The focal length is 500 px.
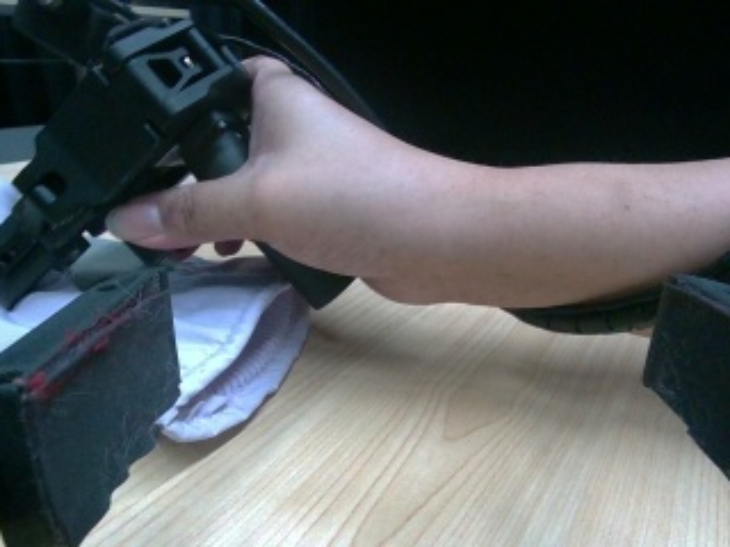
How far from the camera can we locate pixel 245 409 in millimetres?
179

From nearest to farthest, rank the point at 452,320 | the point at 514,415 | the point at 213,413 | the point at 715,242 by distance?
the point at 715,242
the point at 213,413
the point at 514,415
the point at 452,320

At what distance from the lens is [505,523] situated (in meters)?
0.150

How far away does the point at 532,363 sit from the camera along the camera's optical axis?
22.6cm

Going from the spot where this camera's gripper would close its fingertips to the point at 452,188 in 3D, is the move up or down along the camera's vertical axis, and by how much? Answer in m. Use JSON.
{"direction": "up", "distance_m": 0.035}

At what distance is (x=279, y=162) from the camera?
6.70 inches

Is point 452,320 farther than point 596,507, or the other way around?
point 452,320

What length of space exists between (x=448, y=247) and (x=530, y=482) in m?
0.083

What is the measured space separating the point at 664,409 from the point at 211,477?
0.587 ft

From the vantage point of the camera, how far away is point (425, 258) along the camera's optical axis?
166 millimetres

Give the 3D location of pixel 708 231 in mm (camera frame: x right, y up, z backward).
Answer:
(104, 13, -149)

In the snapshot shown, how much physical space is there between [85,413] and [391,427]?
0.440 ft

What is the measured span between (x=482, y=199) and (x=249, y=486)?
11.8 cm

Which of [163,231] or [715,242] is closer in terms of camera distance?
[715,242]

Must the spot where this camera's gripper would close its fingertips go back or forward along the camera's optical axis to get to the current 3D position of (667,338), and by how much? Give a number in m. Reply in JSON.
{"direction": "back", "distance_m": 0.027}

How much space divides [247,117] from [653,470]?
0.655 ft

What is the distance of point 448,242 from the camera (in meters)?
0.162

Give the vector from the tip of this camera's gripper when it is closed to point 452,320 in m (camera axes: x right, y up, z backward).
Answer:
(0.035, -0.018, -0.144)

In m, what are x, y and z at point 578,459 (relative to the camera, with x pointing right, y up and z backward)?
(0.076, -0.066, -0.175)

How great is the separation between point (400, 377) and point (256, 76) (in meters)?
0.135

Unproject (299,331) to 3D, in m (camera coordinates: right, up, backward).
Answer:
(-0.030, -0.027, -0.228)

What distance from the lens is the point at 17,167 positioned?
0.432 metres

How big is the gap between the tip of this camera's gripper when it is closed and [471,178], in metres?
0.069

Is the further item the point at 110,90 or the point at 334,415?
the point at 334,415

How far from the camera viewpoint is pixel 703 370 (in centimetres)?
7.7

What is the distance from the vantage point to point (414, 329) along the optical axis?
24.6cm

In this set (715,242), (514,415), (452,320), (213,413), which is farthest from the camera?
(452,320)
